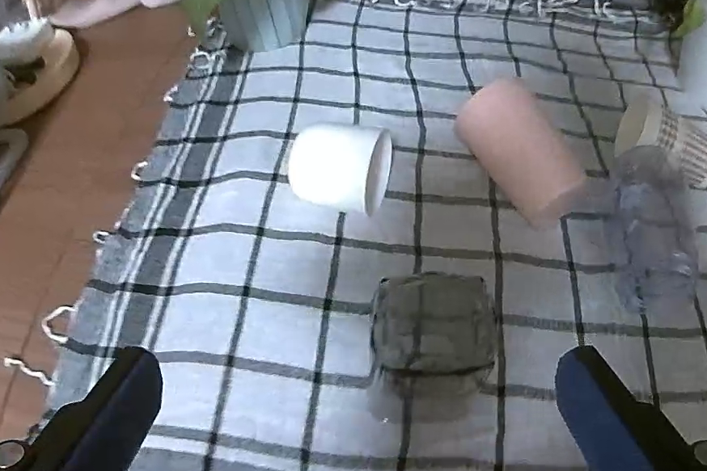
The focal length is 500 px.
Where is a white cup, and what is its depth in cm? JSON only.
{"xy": [339, 166], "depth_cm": 34.9}
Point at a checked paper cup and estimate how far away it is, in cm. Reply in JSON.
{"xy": [672, 140], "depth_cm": 37.4}
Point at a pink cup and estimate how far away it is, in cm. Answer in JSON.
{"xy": [522, 152], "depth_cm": 36.2}
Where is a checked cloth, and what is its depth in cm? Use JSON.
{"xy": [283, 431], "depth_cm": 28.6}
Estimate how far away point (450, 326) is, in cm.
23.7
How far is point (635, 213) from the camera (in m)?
0.32
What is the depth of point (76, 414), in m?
0.08
